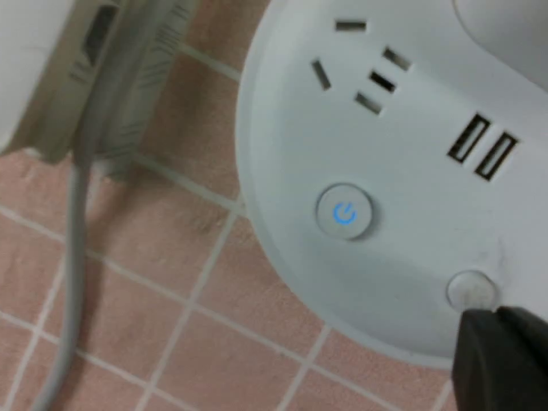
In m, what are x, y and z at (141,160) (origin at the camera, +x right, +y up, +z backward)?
(-0.046, 0.016, -0.182)

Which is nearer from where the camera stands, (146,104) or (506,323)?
(506,323)

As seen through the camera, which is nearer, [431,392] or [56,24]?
[56,24]

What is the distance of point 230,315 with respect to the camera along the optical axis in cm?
19.2

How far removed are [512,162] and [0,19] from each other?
143 mm

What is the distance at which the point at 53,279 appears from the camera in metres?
0.197

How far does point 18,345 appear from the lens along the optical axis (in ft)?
0.674

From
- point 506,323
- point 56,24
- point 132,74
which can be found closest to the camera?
point 506,323

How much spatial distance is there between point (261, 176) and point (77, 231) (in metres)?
0.078

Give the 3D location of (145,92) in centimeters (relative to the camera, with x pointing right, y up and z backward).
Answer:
(-4.3, 3.8, -17.5)

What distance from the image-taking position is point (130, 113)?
17.6 cm

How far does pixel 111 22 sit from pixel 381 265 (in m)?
0.109

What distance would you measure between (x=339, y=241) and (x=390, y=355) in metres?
0.041

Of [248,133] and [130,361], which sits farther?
[130,361]

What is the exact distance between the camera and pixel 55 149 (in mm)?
165

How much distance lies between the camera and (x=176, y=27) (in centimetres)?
16.7

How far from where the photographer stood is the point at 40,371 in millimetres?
208

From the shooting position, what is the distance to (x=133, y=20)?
0.167 m

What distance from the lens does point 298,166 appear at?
0.144 metres

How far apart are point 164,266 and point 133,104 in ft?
0.191

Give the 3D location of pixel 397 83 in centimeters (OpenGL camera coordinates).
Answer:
(3.3, 3.2, -13.7)

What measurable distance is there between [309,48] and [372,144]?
31 millimetres

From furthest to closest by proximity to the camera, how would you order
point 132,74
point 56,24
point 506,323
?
1. point 132,74
2. point 56,24
3. point 506,323
